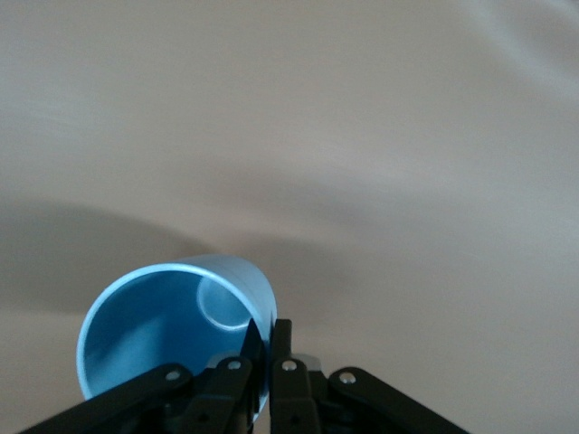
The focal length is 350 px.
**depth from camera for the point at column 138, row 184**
About 245 millimetres from the camera.

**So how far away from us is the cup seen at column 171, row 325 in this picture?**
Roughly 191 millimetres from the viewpoint.

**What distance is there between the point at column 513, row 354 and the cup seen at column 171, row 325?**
The distance is about 355 millimetres.

